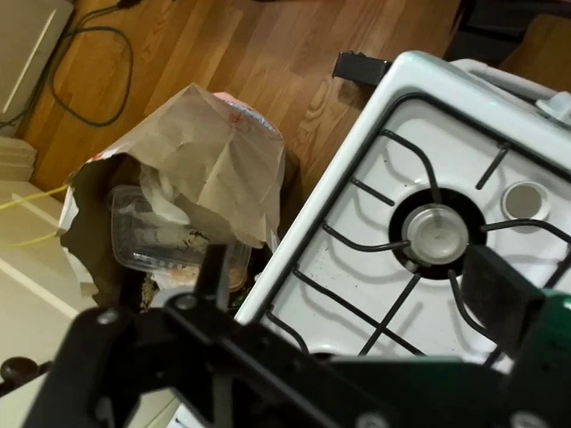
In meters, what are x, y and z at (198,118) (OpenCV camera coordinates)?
(-0.144, -0.157, 0.712)

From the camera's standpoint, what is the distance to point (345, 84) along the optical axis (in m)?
1.395

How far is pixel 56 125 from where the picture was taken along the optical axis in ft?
5.337

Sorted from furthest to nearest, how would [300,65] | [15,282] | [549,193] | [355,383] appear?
[300,65] > [15,282] > [549,193] > [355,383]

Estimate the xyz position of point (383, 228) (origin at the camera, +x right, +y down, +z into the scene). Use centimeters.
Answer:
(11.0, 1.6, 49.6)

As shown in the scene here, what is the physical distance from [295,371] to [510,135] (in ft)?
1.443

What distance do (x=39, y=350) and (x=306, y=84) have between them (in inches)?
41.84

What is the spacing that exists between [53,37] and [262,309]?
5.069ft

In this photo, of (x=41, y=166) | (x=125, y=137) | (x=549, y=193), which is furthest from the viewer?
(x=41, y=166)

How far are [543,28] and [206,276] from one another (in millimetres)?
1410

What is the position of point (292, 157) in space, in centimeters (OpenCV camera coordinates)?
(2.3, -18.6, 144.8)

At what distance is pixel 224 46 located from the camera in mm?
1481

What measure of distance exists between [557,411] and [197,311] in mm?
77

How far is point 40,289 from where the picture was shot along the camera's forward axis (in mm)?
1015

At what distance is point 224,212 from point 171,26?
1.187 metres

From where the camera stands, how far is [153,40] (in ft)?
5.041

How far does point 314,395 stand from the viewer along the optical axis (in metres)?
0.076

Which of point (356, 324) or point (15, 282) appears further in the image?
point (15, 282)

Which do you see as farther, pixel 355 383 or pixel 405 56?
pixel 405 56

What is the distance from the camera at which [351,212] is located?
50.2 centimetres

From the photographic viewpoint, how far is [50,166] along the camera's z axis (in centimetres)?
163.5

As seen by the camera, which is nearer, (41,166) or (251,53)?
(251,53)

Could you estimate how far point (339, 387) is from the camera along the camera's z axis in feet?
0.254
